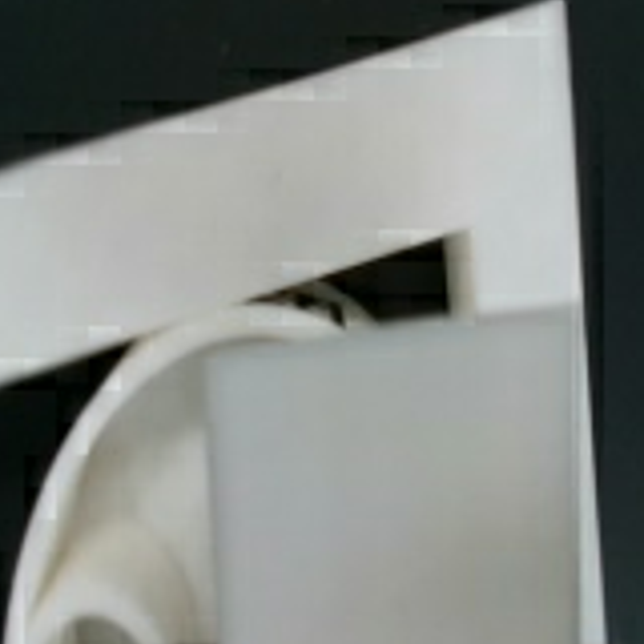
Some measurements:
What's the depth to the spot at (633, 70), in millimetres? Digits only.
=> 143
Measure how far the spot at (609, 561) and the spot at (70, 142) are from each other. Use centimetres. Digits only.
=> 13.9
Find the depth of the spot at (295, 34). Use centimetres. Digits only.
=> 14.2
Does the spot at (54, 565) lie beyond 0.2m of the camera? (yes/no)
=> no
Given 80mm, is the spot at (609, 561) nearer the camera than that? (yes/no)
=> no
